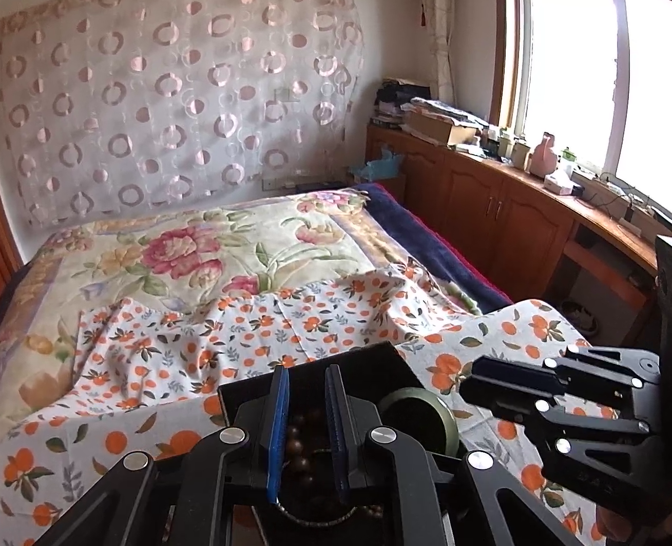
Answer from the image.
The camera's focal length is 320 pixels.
Estimate the distance between the camera and point (347,373). Measure in m. Answer: 0.22 metres
Does the camera see point (286,286) from a shorter distance than point (312,129)? (yes/no) Answer: yes
distance point (312,129) and point (286,286)
Measure in m. Answer: 1.44 metres
depth of point (431,39)
Measure in m. Answer: 1.61 metres
